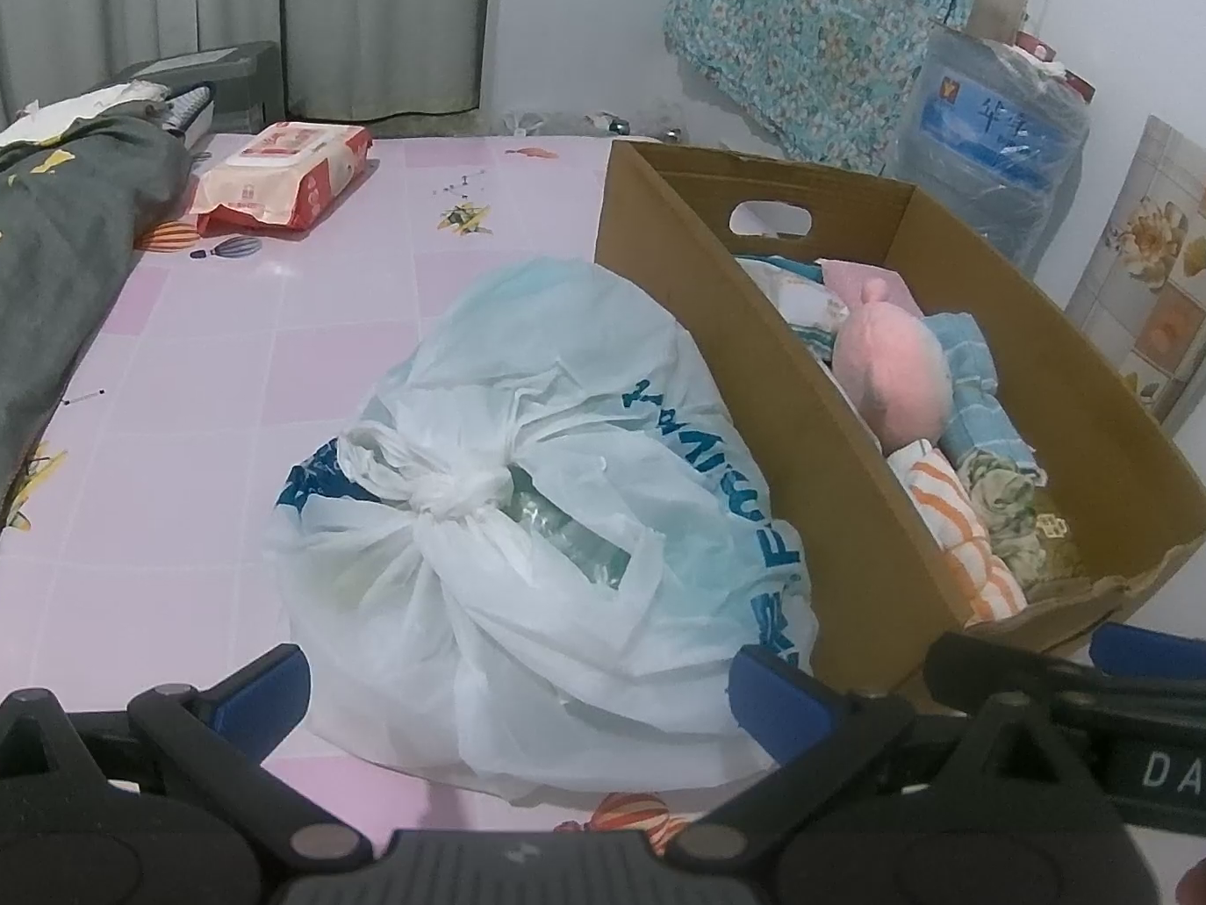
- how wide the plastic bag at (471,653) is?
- 19.3 cm
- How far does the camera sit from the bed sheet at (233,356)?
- Somewhere near 39.4 cm.
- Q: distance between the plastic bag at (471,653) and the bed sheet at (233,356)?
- They're about 29.3 cm apart.
